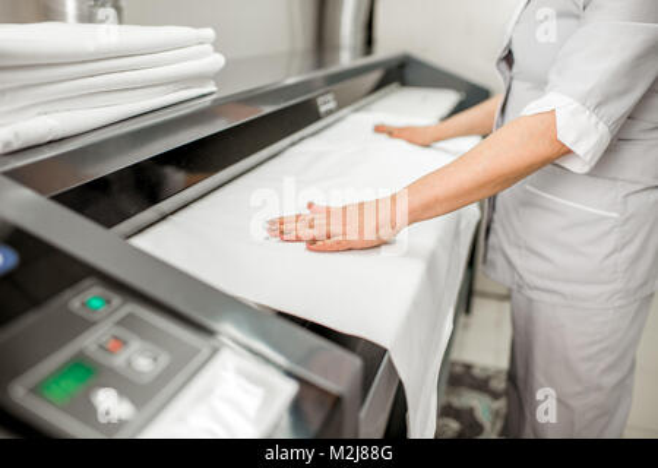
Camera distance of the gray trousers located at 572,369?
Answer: 1.476 m
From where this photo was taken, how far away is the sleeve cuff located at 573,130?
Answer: 1.091 m
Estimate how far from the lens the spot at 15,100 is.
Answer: 0.892 m
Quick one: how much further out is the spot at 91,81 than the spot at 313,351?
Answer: 0.255 m
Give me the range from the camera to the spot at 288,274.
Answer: 0.964 m
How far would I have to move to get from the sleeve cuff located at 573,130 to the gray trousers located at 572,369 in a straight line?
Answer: 0.612 m
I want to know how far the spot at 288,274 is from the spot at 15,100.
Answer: 0.427 m
